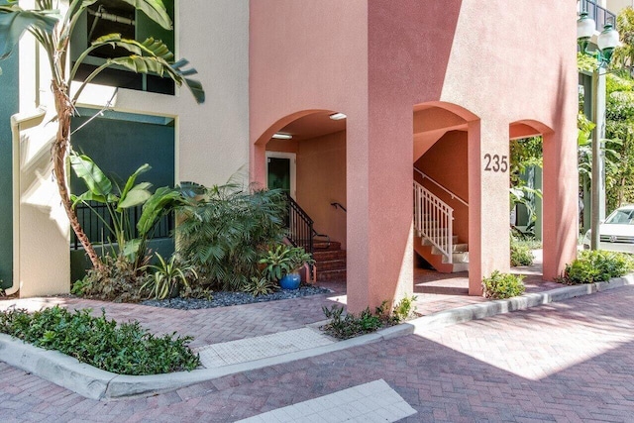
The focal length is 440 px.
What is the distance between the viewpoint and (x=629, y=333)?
5.93m

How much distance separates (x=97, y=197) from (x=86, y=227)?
2.03 meters

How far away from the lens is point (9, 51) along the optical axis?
13.1 feet

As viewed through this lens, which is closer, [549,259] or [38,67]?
[38,67]

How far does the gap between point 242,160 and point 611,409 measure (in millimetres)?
7499

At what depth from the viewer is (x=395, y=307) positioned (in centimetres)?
599

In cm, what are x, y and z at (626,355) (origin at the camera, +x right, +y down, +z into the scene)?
(359, 167, 508)

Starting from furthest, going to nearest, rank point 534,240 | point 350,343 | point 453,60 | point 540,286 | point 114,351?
point 534,240 → point 540,286 → point 453,60 → point 350,343 → point 114,351

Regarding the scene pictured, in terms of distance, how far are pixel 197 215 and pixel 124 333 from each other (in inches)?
124

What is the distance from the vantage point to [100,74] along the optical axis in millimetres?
8555

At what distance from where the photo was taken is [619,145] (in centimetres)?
1758

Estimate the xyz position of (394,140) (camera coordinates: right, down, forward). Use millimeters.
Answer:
(1087, -997, 6113)

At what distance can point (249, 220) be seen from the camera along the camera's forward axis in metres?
7.69

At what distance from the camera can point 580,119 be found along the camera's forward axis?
12.0 meters

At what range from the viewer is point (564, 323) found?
638 cm

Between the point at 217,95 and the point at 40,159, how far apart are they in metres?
3.47

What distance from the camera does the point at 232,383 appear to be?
13.4 feet

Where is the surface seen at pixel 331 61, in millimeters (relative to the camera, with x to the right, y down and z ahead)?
(218, -2275, 6652)

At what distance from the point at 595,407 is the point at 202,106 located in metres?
7.95

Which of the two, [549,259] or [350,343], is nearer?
[350,343]

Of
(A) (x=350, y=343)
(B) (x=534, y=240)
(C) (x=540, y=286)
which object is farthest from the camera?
(B) (x=534, y=240)

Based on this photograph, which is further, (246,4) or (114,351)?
(246,4)

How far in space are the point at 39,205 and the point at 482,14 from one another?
26.7 ft
